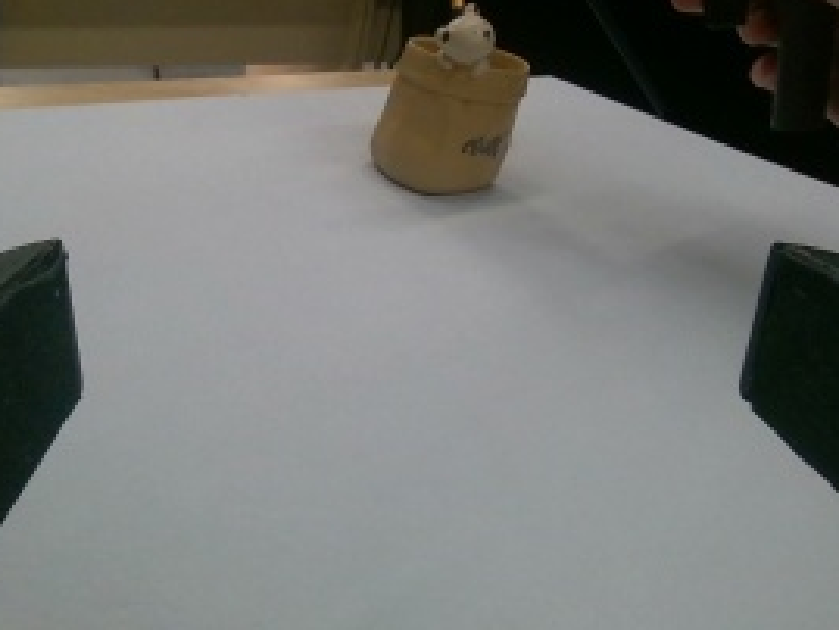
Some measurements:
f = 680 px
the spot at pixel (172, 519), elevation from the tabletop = 0.000 m
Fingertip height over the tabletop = 0.104 m
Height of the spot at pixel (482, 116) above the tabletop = 0.051 m
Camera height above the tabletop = 0.159 m
